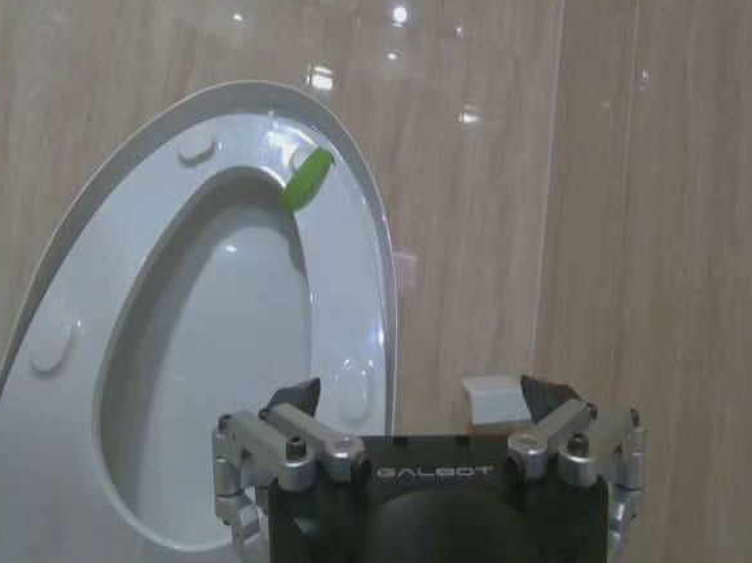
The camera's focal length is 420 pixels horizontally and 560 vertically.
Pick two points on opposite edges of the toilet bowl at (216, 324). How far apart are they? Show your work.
Actual size ≈ 37.5 cm
Edge pixels: (17, 324), (395, 324)
Size in the image = 395 - 17 = 378 px
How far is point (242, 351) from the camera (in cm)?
49.0
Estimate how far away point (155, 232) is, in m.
0.451
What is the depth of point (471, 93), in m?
0.806
